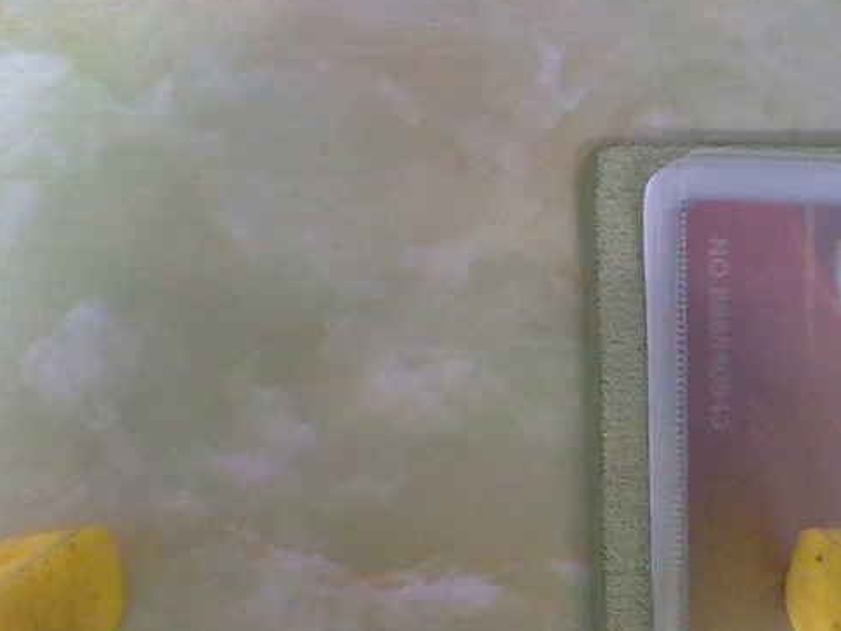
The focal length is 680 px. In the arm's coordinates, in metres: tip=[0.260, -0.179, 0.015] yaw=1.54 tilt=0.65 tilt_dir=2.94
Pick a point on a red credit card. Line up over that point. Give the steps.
Red credit card: at (840, 325)
Going straight down, the gripper lands at: (444, 514)
Offset right in the image ≈ 0.061 m
Offset up in the image ≈ 0.029 m
Image right, in the arm's axes = (cos(yaw), sin(yaw)) = (cos(1.54), sin(1.54)) = (0.031, 1.000)
Image up, in the arm's axes = (-sin(yaw), cos(yaw)) = (-1.000, 0.031)
Move = offset right · image right + offset up · image up = 0.061 · (0.031, 1.000) + 0.029 · (-1.000, 0.031) = (-0.027, 0.062) m
Target = tip + move = (0.260, -0.179) + (-0.027, 0.062) = (0.233, -0.117) m
Distance to move = √((-0.027)² + 0.062²) = 0.068 m
Lined up before the move (within 0.02 m)? 0.068 ≥ 0.02, so no
